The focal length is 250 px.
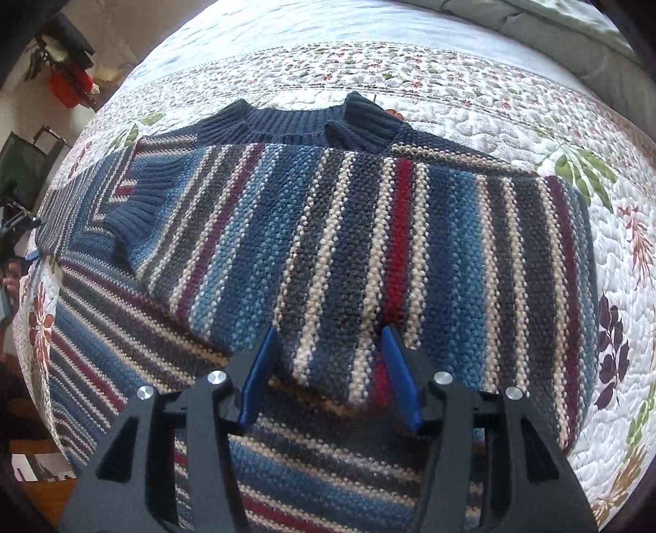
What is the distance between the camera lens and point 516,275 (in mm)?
113

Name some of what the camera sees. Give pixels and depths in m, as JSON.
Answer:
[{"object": "striped knit sweater", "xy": [369, 245], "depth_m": 0.135}, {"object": "navy ribbed collar", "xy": [286, 122], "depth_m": 0.194}]

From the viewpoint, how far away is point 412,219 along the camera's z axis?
13.8 centimetres

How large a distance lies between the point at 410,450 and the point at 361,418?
0.109 ft

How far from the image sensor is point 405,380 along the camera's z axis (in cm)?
8.1

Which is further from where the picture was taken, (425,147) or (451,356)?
(425,147)

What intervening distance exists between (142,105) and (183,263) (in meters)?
0.438

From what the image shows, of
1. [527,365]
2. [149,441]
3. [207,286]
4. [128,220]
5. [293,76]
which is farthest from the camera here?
[293,76]

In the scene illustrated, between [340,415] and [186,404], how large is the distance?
7.8 cm

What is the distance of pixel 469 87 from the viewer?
19.1 centimetres

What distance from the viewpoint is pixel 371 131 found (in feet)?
0.561

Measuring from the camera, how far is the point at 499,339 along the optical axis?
0.107 metres

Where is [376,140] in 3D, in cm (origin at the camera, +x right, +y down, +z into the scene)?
(3.5, -9.6, 16.8)

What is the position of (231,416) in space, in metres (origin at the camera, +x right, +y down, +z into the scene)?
(-0.030, 0.044, 0.062)

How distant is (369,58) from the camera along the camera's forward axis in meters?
0.233

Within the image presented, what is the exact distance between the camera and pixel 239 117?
207mm

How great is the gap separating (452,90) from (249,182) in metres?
0.227

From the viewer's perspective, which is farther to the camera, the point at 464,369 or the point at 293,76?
the point at 293,76
